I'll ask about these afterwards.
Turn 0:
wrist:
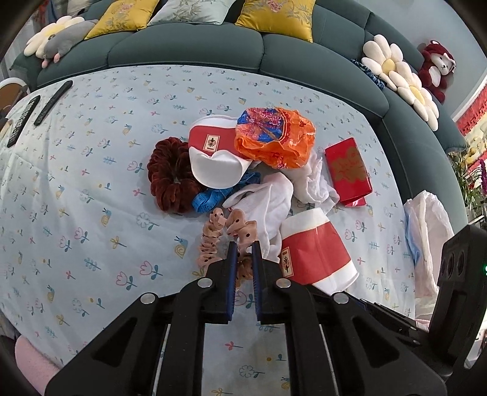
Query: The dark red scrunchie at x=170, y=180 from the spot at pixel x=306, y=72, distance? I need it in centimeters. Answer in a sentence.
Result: As the crow flies, the dark red scrunchie at x=170, y=180 to the spot at pixel x=306, y=72 is 73.2 cm.
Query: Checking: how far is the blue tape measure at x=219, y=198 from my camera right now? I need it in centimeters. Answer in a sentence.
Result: By my estimate, the blue tape measure at x=219, y=198 is 19.1 cm from the camera.
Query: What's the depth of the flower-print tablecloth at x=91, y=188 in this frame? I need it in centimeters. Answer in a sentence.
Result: The range from the camera to the flower-print tablecloth at x=91, y=188 is 17.7 cm.
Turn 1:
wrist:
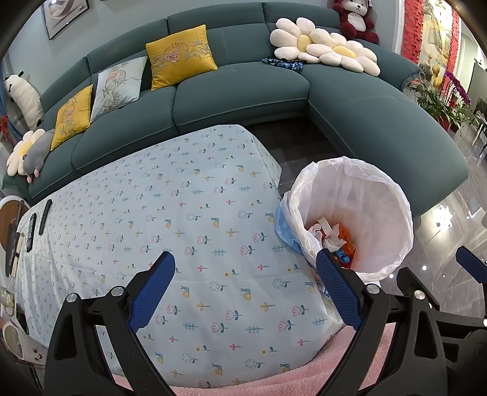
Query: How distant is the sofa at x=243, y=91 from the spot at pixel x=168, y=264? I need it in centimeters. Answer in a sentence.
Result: The spot at pixel x=168, y=264 and the sofa at x=243, y=91 are 87.1 cm apart.
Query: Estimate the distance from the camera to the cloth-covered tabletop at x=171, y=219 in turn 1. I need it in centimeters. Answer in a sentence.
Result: Seen from the camera, the cloth-covered tabletop at x=171, y=219 in turn 1 lies at a depth of 34.5 cm.
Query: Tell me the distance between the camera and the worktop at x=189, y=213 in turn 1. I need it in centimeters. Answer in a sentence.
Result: From the lens, the worktop at x=189, y=213 in turn 1 is about 34.9 cm away.
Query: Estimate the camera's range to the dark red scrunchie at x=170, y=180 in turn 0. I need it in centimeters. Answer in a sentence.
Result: The camera's distance to the dark red scrunchie at x=170, y=180 in turn 0 comes out to 18.4 cm.
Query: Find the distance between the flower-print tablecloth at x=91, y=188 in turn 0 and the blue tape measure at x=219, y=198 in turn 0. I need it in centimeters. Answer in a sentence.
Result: A straight line from the flower-print tablecloth at x=91, y=188 in turn 0 to the blue tape measure at x=219, y=198 in turn 0 would be 16.6 cm long.
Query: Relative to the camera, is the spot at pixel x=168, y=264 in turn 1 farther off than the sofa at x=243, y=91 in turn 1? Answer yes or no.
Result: no
